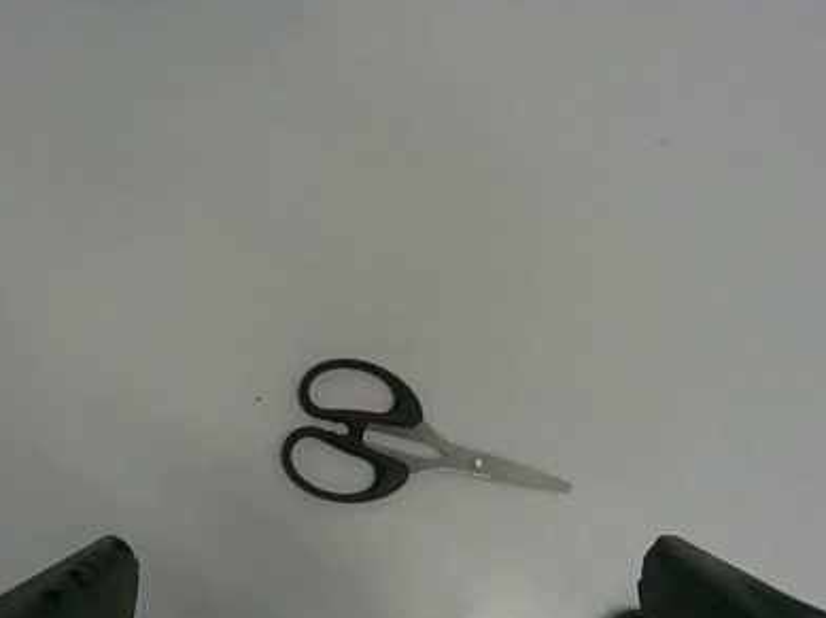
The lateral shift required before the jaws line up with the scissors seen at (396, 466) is 0.002 metres right.
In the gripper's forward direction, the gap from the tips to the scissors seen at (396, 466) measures 0.131 metres.
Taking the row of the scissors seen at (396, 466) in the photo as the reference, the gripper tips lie below it.
